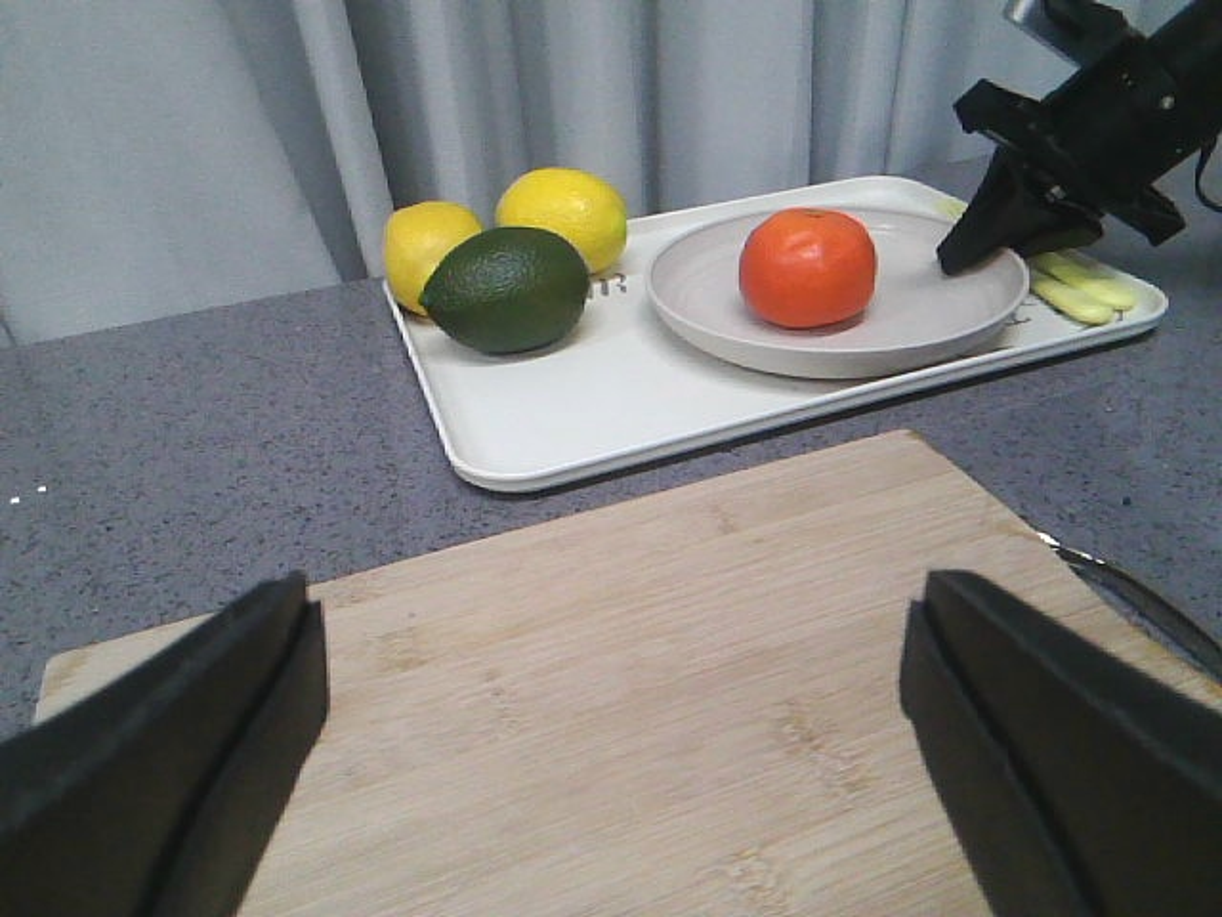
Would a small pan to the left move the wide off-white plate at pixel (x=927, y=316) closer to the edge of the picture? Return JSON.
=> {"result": "yes"}
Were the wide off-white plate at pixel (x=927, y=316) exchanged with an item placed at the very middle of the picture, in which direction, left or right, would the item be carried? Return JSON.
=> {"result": "right"}
